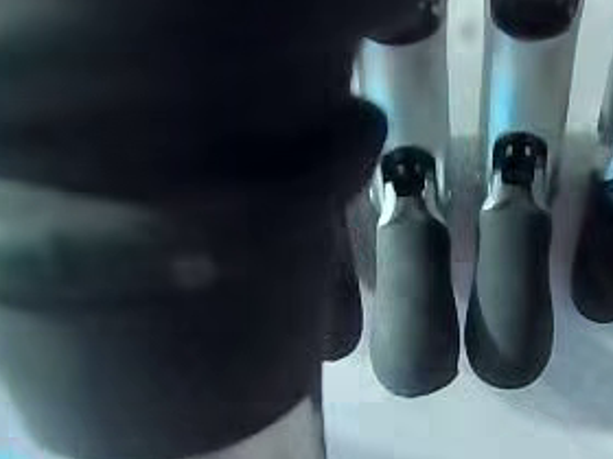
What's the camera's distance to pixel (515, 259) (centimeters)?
~10.4 centimeters

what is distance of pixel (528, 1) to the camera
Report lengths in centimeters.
~9.8 centimeters

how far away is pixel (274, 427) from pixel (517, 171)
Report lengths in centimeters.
~6.7 centimeters

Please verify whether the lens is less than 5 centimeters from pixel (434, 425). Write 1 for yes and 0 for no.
0

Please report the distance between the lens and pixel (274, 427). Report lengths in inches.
~2.4 inches

